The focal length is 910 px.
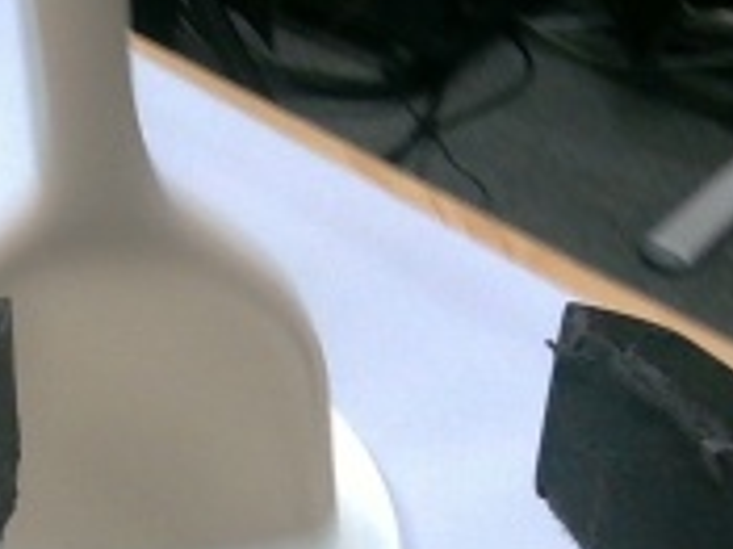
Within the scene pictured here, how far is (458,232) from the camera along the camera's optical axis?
47.7cm

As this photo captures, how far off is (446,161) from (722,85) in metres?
0.63

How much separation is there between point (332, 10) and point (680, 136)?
657 mm

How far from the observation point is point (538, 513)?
357 millimetres

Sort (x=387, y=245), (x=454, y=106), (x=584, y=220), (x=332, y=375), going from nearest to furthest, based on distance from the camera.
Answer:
(x=332, y=375), (x=387, y=245), (x=584, y=220), (x=454, y=106)

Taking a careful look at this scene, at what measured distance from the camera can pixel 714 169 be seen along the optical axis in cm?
168.8

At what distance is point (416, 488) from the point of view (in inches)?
14.08

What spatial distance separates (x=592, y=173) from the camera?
1.63 m

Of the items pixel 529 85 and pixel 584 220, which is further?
pixel 529 85

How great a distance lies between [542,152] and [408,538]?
1.39m

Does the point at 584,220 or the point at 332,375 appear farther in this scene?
the point at 584,220

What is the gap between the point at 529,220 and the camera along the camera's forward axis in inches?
59.91

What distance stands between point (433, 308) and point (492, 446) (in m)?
0.08

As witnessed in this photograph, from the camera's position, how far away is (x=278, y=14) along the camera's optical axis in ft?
5.90

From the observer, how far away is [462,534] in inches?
13.59

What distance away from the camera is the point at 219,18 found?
145.5cm

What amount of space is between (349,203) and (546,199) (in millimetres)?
1122

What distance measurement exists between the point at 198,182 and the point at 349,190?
0.08 m

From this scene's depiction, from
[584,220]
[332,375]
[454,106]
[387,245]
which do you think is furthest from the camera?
[454,106]

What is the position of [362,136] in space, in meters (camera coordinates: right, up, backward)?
(-0.015, 0.239, -1.630)

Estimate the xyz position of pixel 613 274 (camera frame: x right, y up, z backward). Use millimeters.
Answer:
(355, -3, -1444)

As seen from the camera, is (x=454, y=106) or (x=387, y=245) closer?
(x=387, y=245)

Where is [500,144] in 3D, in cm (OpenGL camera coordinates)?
(22.1, 22.2, -166.4)
